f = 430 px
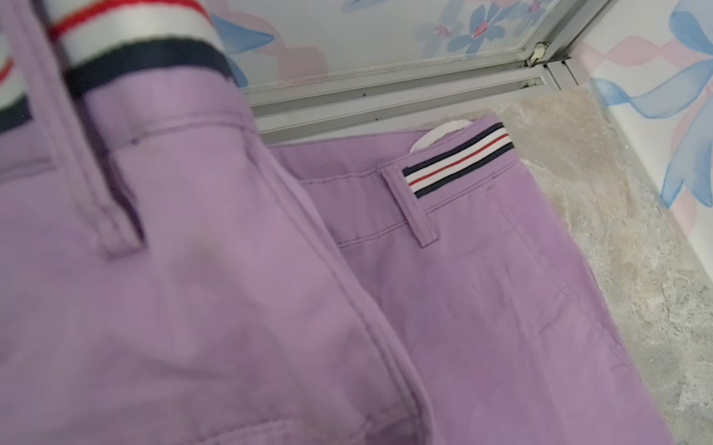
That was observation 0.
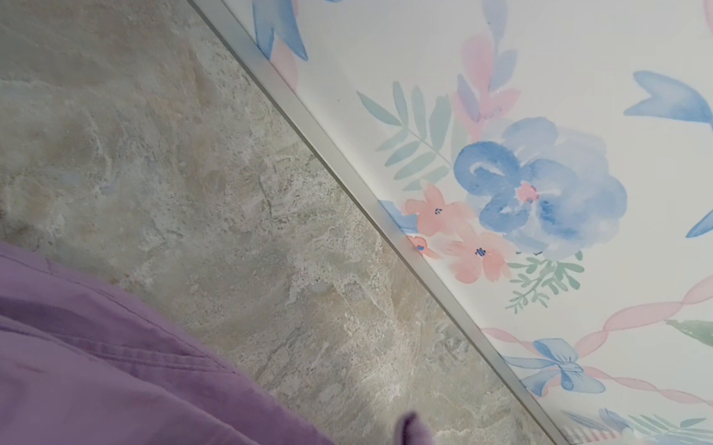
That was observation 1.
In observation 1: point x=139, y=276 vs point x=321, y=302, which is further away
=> Point x=321, y=302.
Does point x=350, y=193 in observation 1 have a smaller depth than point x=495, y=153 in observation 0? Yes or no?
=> No.
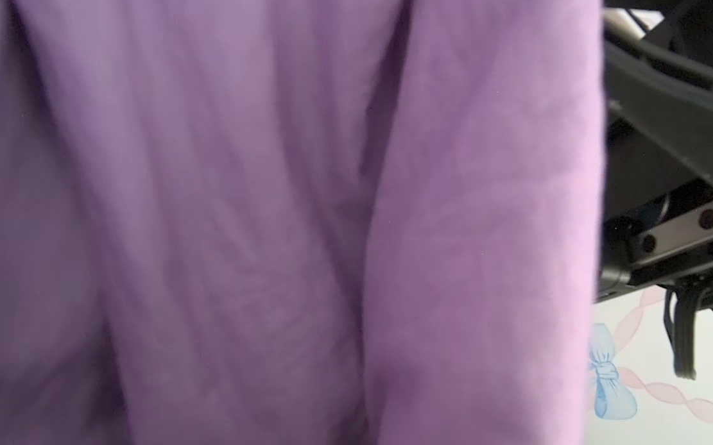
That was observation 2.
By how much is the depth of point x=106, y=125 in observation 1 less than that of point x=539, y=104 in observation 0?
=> 2.7 inches.
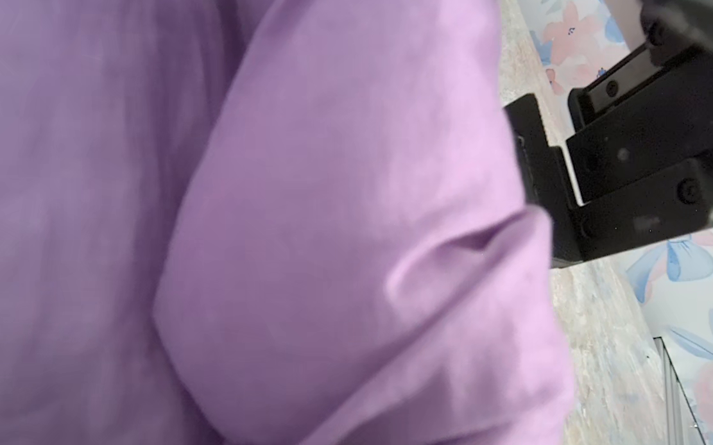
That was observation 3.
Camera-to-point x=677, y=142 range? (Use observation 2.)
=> Approximately 3.3 inches.
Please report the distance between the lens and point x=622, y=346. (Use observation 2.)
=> Approximately 24.6 inches.
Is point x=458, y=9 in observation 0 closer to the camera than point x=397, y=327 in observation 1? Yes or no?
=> Yes.
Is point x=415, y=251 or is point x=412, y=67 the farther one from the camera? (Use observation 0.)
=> Point x=412, y=67.
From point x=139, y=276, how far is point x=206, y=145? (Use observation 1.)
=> Approximately 3.6 inches.
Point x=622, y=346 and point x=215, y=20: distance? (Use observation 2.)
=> Approximately 29.3 inches.
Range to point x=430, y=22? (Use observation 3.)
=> Approximately 2.5 inches.
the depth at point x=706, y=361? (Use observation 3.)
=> Approximately 24.1 inches.
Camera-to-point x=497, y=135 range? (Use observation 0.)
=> Approximately 11.3 inches.
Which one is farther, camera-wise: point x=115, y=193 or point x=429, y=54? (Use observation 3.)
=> Point x=115, y=193.
